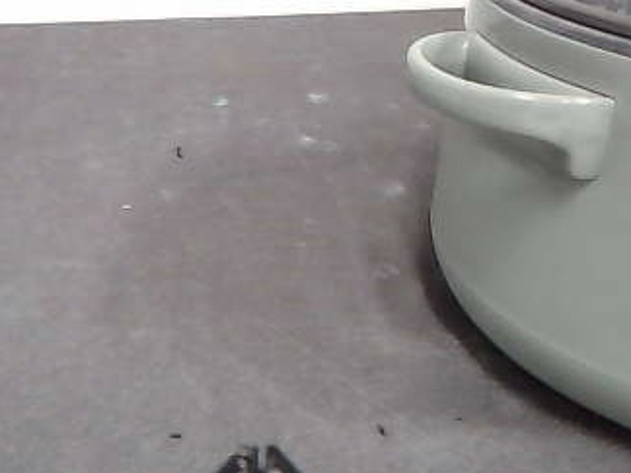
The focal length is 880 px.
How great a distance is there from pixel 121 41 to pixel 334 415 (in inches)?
18.64

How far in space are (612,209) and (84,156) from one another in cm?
33.5

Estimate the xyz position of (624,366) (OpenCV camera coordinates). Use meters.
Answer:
(0.095, 0.041, 0.279)

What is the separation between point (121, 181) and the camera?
48.3 centimetres

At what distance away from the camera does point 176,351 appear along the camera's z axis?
1.143ft

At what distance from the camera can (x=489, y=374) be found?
1.107 feet

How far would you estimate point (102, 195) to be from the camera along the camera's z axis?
46.8cm

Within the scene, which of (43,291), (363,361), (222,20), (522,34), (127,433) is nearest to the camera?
(522,34)

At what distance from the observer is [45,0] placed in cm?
75.1

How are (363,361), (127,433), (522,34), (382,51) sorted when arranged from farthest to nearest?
1. (382,51)
2. (363,361)
3. (127,433)
4. (522,34)

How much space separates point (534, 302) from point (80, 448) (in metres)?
0.161

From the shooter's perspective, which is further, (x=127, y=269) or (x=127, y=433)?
(x=127, y=269)

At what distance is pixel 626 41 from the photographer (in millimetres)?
251

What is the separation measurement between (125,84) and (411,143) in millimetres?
213

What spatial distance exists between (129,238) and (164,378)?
11.6 centimetres

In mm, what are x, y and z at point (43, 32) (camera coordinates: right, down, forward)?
(-222, -167, 726)

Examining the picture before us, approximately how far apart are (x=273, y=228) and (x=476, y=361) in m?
0.136

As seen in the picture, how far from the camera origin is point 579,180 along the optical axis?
0.268m

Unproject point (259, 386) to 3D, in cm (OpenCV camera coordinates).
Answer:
(-2.1, 5.7, 33.0)

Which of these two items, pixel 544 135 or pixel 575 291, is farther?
pixel 575 291

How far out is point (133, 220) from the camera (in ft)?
1.455

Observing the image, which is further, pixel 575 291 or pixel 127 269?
pixel 127 269

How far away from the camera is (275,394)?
0.326 metres
